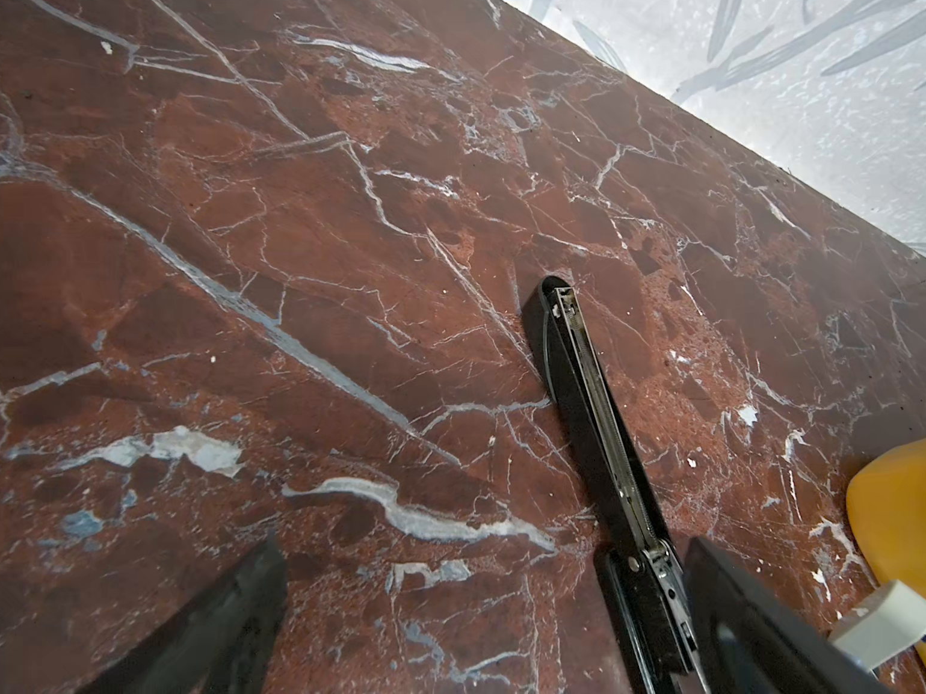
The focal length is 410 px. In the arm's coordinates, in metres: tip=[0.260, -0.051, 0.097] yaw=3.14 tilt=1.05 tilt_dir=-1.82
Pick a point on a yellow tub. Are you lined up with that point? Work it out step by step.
Yellow tub: at (900, 485)
Going straight down, the gripper lands at: (390, 575)
Gap right in the picture ~ 0.324 m
Gap up in the picture ~ 0.048 m
Picture right, in the arm's axes = (cos(yaw), sin(yaw)) = (cos(3.14), sin(3.14)) = (-1.000, 0.002)
Picture up, in the arm's axes = (-sin(yaw), cos(yaw)) = (-0.002, -1.000)
Move = gap right * picture right + gap up * picture up = 0.324 * (-1.000, 0.002) + 0.048 * (-0.002, -1.000) = (-0.324, -0.047) m
Goal = tip + move = (0.260, -0.051) + (-0.324, -0.047) = (-0.064, -0.098) m
Length of the move = sqrt((-0.324)**2 + (-0.047)**2) = 0.327 m
Lined up (within 0.02 m)? 0.327 >= 0.02, so no
